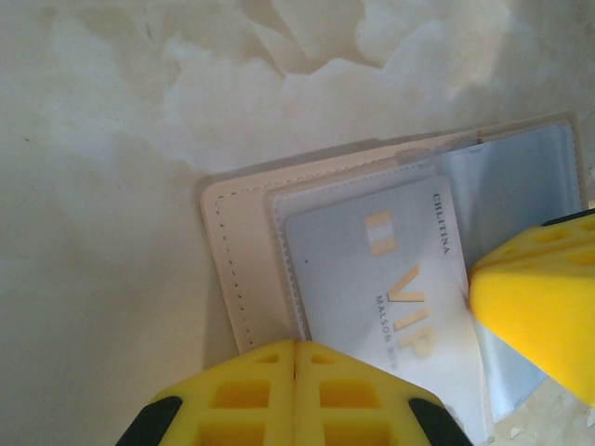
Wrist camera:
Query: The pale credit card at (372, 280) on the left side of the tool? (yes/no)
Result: no
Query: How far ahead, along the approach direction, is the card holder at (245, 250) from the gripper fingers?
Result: 1 cm
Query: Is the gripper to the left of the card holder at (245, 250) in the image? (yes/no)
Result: no
